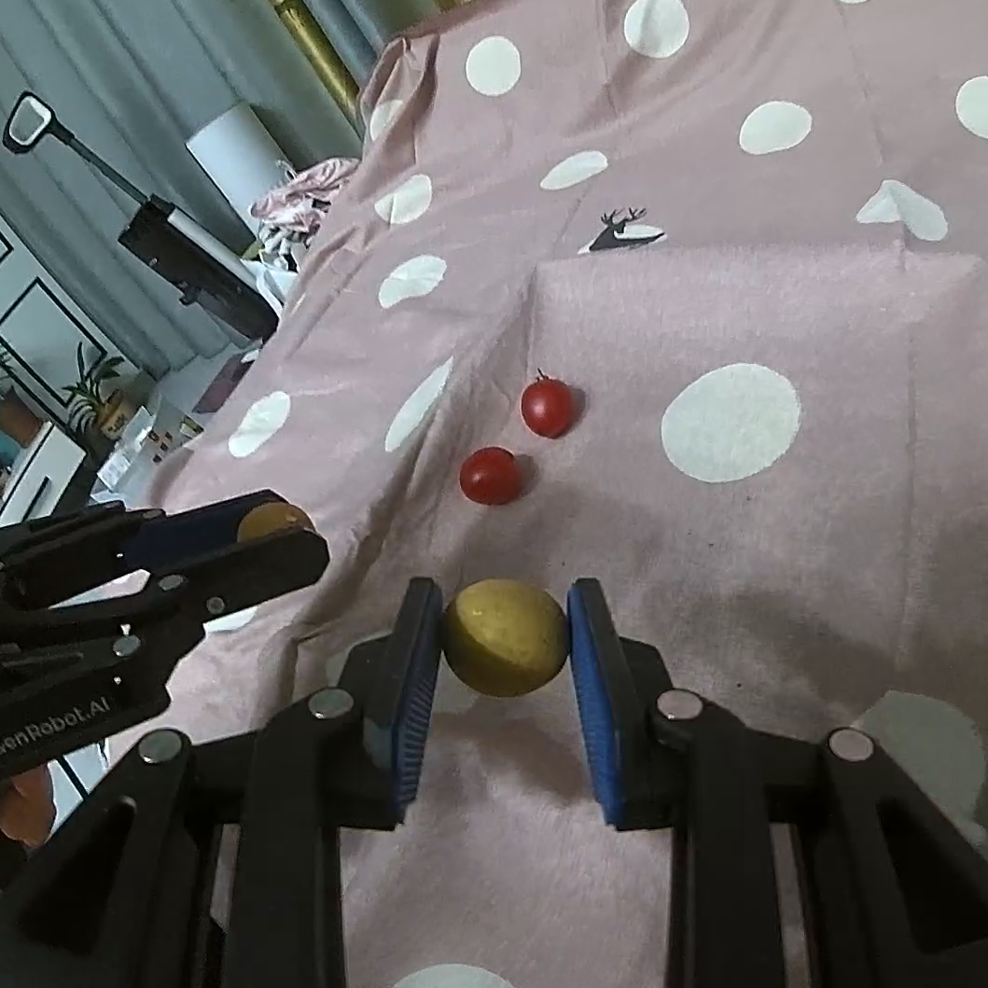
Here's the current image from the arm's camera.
Prompt: How wide does the hand have to open to take the red tomato at (488, 476) in m?
Response: Roughly 0.031 meters

Prompt: Estimate the distance between the camera and the red tomato at (488, 476). [m]
Response: Roughly 0.281 meters

Prompt: Range to the cloth at (913, 151) in m?
Response: Roughly 0.304 meters

